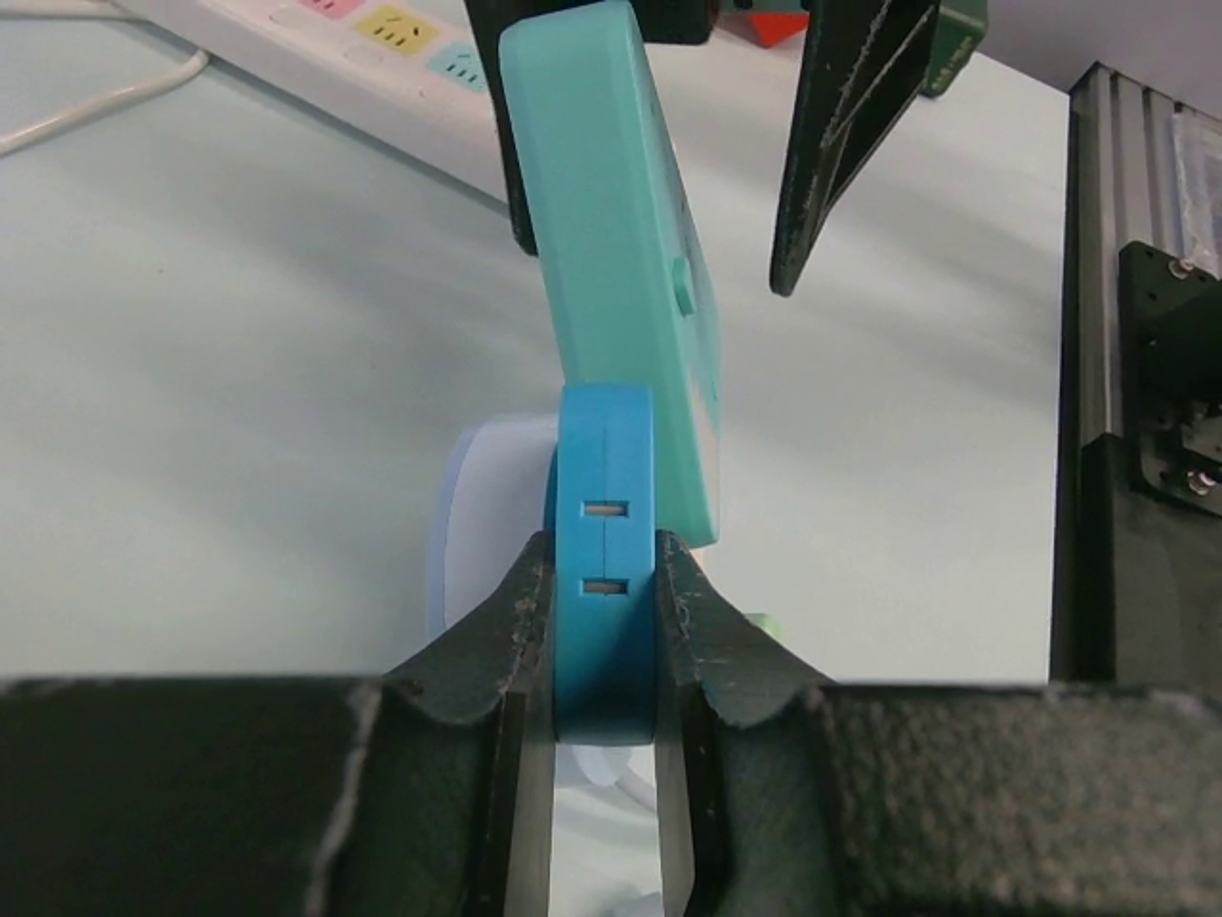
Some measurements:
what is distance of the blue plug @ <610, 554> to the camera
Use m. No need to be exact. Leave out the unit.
0.12

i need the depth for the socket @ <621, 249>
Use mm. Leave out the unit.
168

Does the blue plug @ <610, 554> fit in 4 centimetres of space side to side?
Yes.

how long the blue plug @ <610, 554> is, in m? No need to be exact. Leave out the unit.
0.06

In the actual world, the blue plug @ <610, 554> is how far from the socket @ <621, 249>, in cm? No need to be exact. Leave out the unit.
8

